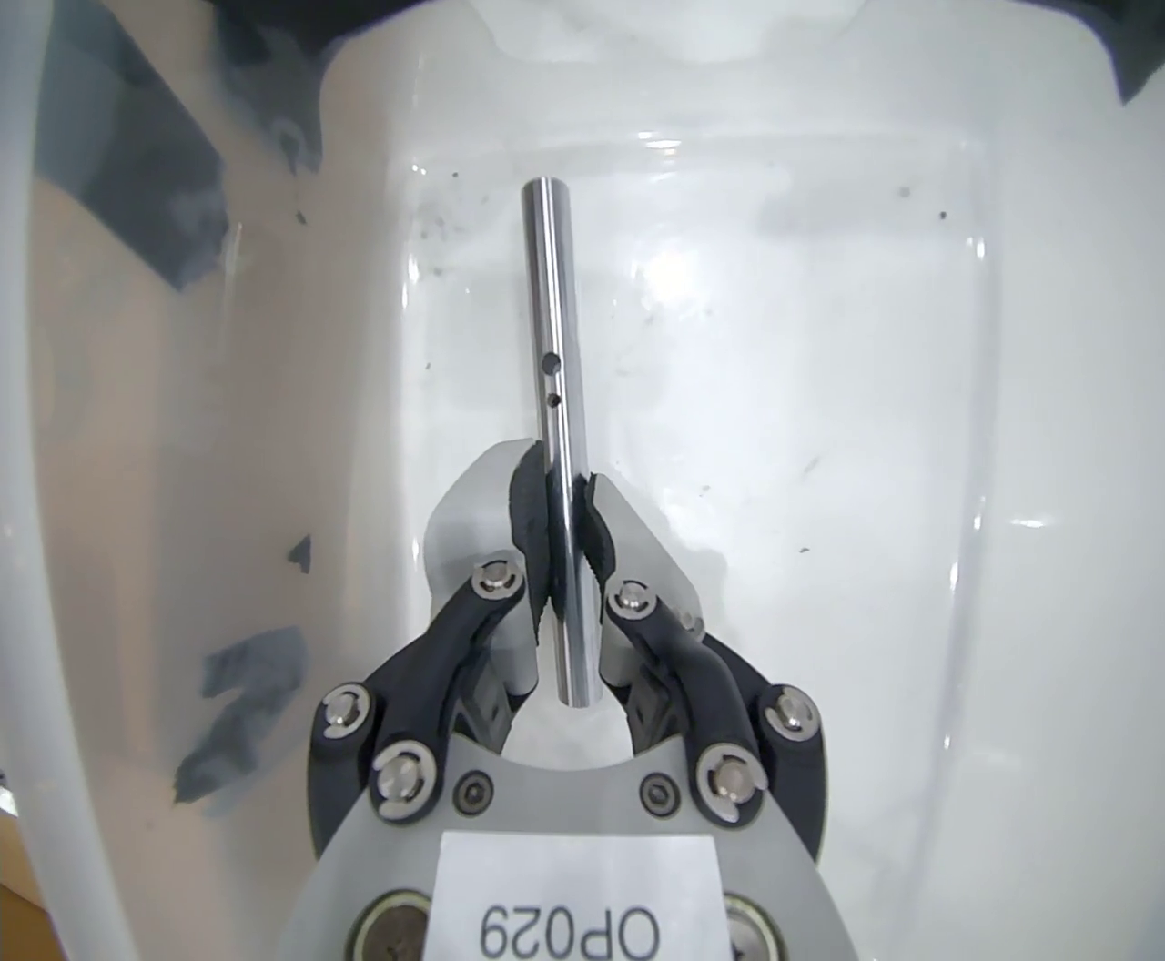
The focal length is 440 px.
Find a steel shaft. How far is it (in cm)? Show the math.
Position in the image: (553, 318)
Edges: (544, 176), (582, 706)
Apparent size = √((582 − 544)² + (706 − 176)²) = 531 px
Real size ≈ 15.3 cm
Distance = focal length × real size ÷ apparent size = 440 × 15.3 ÷ 531 = 12.7 cm
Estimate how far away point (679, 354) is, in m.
0.13
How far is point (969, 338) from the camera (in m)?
0.12
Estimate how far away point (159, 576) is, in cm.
7.1
